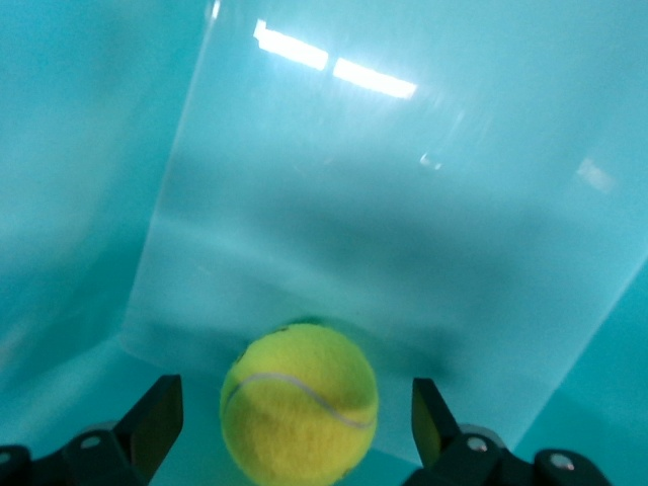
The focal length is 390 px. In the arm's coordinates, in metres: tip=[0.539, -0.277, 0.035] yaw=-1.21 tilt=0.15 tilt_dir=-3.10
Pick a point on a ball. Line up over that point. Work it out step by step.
Ball: at (300, 392)
Going straight down, the gripper lands at: (300, 387)
Offset right in the image ≈ 0.001 m
Offset up in the image ≈ 0.005 m
Image right, in the arm's axes = (cos(yaw), sin(yaw)) = (cos(-1.21), sin(-1.21)) = (0.353, -0.936)
Image up, in the arm's axes = (-sin(yaw), cos(yaw)) = (0.936, 0.353)
Move = offset right · image right + offset up · image up = 0.001 · (0.353, -0.936) + 0.005 · (0.936, 0.353) = (0.005, 0.001) m
Target = tip + move = (0.539, -0.277) + (0.005, 0.001) = (0.544, -0.276) m
Distance to move = √(0.005² + 0.001²) = 0.005 m
Lined up to begin with (within 0.02 m)? 0.005 < 0.02, so yes
